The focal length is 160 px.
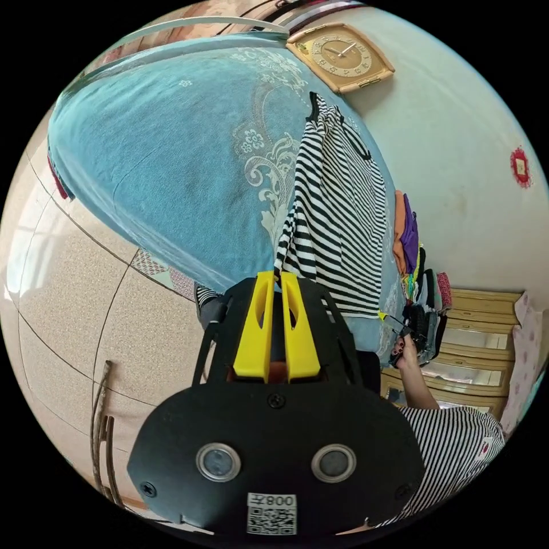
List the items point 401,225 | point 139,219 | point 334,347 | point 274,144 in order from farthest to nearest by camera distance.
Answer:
1. point 401,225
2. point 274,144
3. point 139,219
4. point 334,347

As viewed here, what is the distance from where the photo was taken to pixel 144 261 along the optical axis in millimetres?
490

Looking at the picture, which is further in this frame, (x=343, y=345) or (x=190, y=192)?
(x=190, y=192)

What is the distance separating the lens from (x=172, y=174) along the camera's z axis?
0.428 feet

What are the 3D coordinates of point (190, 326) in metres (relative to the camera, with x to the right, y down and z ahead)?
(-0.375, 0.203, 0.617)

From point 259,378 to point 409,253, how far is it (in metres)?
0.891

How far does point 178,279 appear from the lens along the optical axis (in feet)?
1.895

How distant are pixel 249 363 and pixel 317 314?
0.045m

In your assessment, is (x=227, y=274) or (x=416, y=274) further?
(x=416, y=274)

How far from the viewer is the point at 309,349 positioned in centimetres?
7.0

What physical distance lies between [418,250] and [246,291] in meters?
1.147

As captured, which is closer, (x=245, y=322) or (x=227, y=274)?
(x=245, y=322)

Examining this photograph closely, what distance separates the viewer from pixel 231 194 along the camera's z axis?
0.177 metres

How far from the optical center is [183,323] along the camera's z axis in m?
0.600

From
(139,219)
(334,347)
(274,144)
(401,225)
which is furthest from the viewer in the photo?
(401,225)

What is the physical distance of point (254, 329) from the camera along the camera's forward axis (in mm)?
79

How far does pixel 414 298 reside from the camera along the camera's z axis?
77.4cm

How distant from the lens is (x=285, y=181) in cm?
22.8

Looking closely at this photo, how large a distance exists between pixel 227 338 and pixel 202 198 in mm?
158

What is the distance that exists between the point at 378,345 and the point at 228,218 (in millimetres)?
799

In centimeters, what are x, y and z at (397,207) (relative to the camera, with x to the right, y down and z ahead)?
(63.6, -38.3, 65.6)

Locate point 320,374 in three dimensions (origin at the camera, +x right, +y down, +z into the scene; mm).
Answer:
(20, 43, 63)
